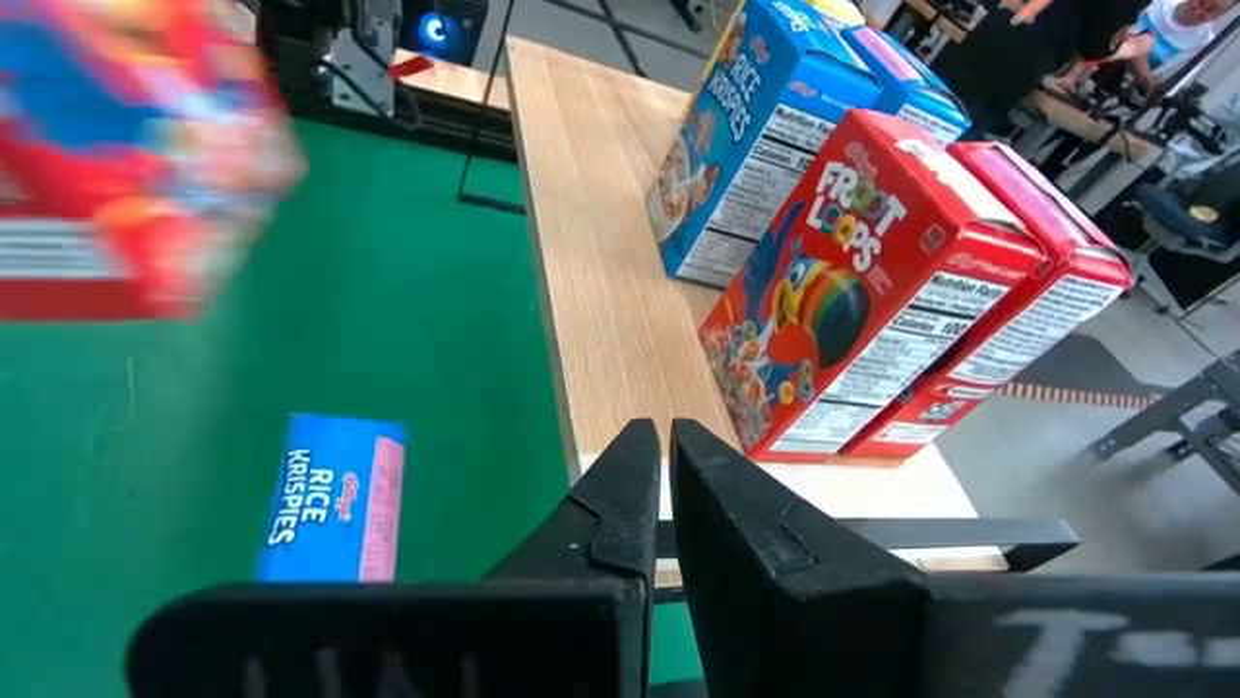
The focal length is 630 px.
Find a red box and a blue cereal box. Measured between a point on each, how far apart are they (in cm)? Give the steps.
Red box: pixel (894, 253), depth ≈ 19.9 cm
Blue cereal box: pixel (334, 520), depth ≈ 19.8 cm
Gap across the image ≈ 19.6 cm
Depth gap = 19.9 - 19.8 = 0.1 cm
Total distance = √(gap across the image² + depth gap²) = √(19.6² + 0.1²) = 19.6 cm
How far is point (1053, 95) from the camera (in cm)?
265.8
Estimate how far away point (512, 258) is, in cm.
51.7
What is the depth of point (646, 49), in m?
3.326
